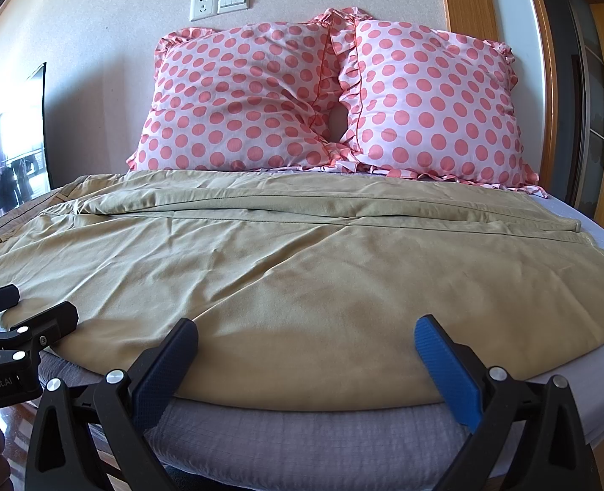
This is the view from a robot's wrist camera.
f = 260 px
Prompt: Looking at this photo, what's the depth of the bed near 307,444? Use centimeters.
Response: 7.1 cm.

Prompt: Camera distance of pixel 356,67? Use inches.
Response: 17.7 in.

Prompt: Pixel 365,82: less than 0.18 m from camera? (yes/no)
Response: No.

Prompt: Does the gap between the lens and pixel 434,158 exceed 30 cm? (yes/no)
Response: Yes.

